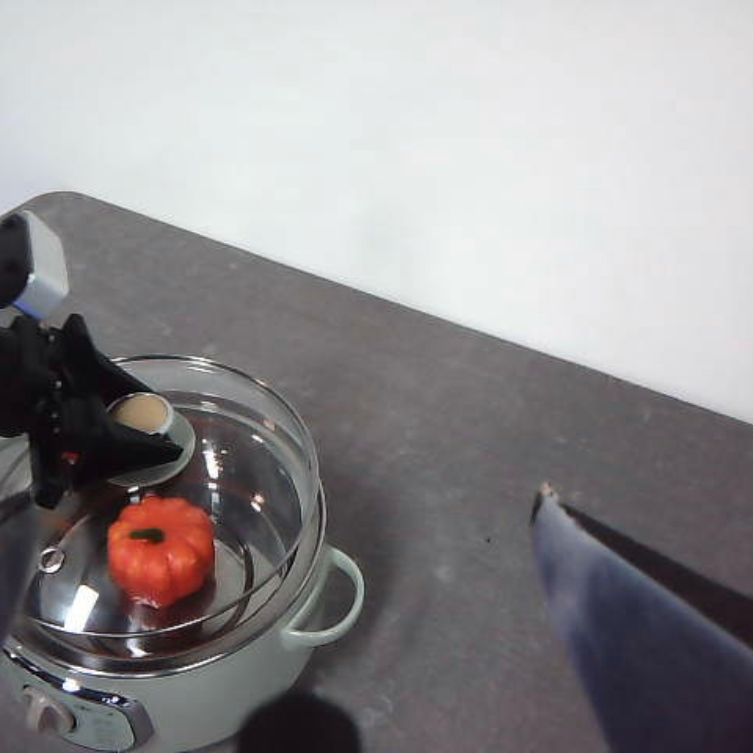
Query: I need to center on the orange pumpkin at (160, 545). Shift left or right?
Result: left
Query: I need to center on the lid at (248, 474). Shift left or right?
Result: left
Query: I need to center on the pot at (112, 673). Shift left or right?
Result: left
Query: Where does the orange pumpkin at (160, 545) lie vertically with respect to the gripper's line of approach, according to the wrist camera? [inches]
Result: A correction of 8.8 in down.
